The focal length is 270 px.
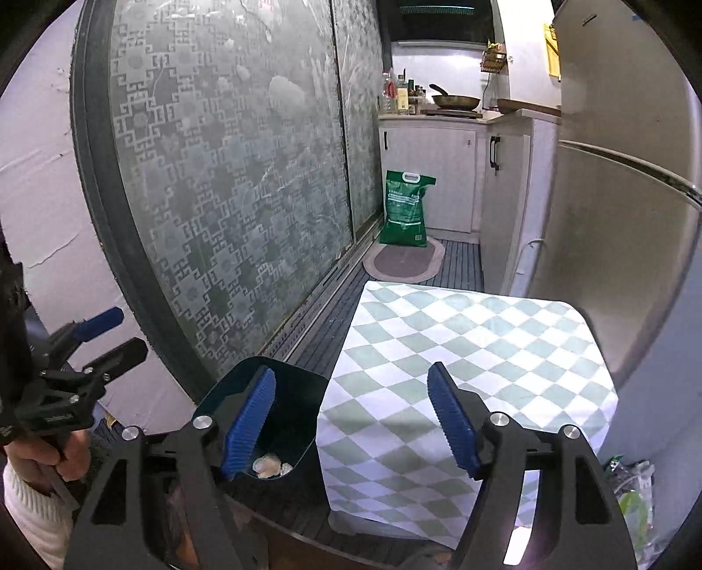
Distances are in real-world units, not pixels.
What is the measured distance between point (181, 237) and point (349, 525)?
0.604m

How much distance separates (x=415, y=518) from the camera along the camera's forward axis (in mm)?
206

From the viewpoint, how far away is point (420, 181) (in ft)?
4.423

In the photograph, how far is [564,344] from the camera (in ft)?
0.782

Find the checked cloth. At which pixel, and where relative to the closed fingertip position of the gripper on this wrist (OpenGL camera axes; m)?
(474, 350), offset (0.134, -0.023, -0.138)

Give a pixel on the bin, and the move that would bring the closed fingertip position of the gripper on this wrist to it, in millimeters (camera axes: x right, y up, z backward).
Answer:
(281, 416), offset (-170, -257, -465)

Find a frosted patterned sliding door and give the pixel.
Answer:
[228, 184]

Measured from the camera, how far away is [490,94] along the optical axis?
47.63 inches

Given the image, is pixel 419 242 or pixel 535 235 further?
pixel 419 242

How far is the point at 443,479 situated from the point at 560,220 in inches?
19.28

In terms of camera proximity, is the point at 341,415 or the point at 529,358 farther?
the point at 529,358

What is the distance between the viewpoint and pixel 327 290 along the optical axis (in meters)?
1.036

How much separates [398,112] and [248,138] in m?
1.093

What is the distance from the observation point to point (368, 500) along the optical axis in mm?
220

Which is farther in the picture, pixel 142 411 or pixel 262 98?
pixel 262 98

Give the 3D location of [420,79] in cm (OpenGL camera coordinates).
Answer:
(47.5, 147.6, -134.7)

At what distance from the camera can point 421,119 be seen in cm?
115.8

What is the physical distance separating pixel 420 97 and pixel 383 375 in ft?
5.348

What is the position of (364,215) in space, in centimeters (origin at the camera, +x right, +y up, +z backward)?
(8.0, 44.8, -144.4)

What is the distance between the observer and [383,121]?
1.239m
